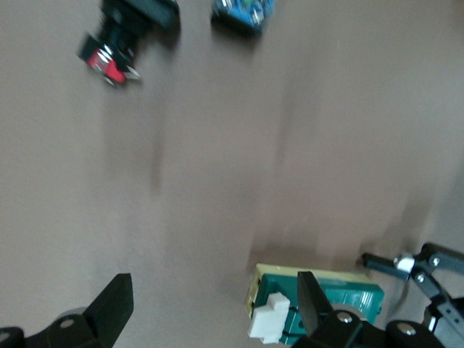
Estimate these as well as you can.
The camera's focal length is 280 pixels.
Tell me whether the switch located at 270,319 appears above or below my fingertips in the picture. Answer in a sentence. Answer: In the picture, the switch located at 270,319 is below the fingertips.
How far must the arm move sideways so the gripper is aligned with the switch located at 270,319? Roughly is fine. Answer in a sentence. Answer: Lining my fingers up with the switch located at 270,319 takes a sideways move of 4 cm right.
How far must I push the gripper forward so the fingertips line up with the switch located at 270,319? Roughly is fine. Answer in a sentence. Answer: In the pointing direction, the distance still to close between the jaws and the switch located at 270,319 is 4 cm.
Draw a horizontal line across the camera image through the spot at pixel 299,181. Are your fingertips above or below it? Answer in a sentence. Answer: The fingertips appear below the spot at pixel 299,181 in the camera image.
